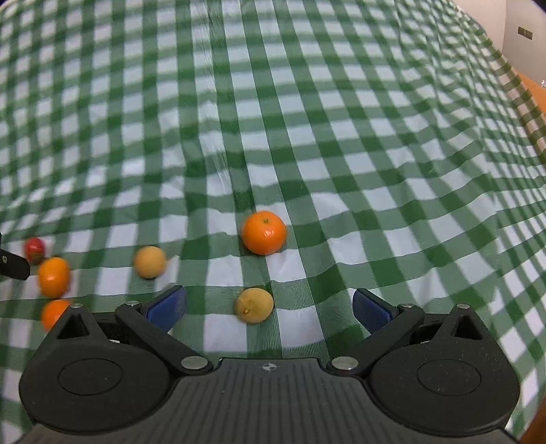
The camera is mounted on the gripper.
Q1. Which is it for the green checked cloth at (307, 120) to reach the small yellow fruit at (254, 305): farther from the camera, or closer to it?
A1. Closer

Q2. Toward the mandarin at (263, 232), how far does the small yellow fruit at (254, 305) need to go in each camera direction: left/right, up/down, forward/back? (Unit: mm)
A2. 5 millimetres to the right, then 50 millimetres up, then 36 millimetres forward

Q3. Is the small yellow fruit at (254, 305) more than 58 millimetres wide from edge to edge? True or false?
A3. False

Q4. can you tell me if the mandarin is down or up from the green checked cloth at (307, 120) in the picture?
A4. Down

